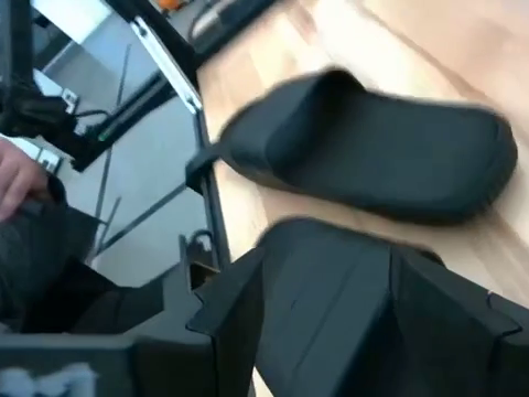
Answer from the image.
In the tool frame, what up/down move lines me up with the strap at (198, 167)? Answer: down by 4.9 centimetres
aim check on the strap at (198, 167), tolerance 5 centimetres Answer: no
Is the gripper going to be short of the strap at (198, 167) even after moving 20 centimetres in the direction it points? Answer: yes
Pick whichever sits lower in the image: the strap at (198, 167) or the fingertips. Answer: the fingertips
